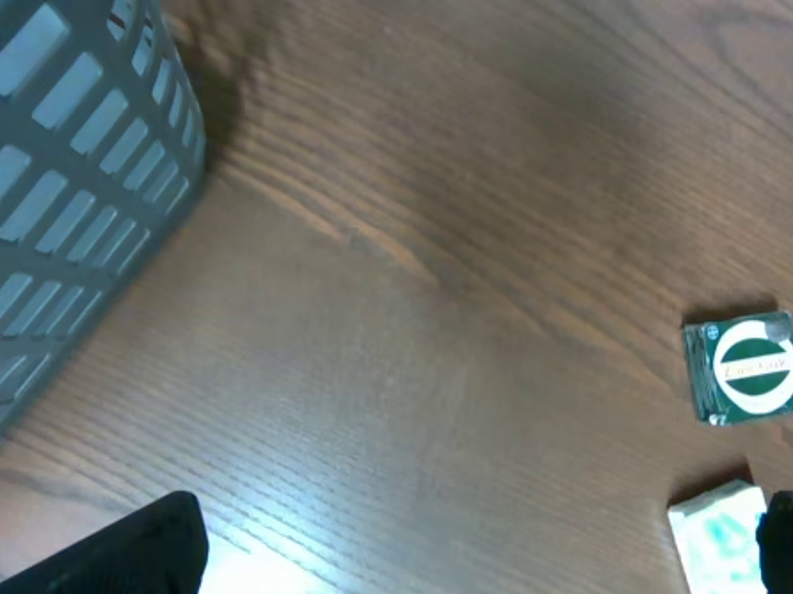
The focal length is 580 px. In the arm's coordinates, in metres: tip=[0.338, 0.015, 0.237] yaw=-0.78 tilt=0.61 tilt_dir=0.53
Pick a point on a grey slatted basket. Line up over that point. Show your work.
Grey slatted basket: at (56, 121)
Where the gripper would land: (400, 435)
Gap right in the picture ≈ -0.114 m
Gap up in the picture ≈ 0.102 m
Picture right, in the arm's axes = (cos(yaw), sin(yaw)) = (cos(-0.78), sin(-0.78)) = (0.711, -0.703)
Picture up, in the arm's axes = (-sin(yaw), cos(yaw)) = (0.703, 0.711)
Move = gap right * picture right + gap up * picture up = -0.114 * (0.711, -0.703) + 0.102 * (0.703, 0.711) = (-0.009, 0.153) m
Target = tip + move = (0.338, 0.015) + (-0.009, 0.153) = (0.329, 0.168) m
Distance to move = sqrt((-0.009)^2 + 0.153^2) = 0.153 m
Already lined up (within 0.02 m)? 0.153 >= 0.02, so no
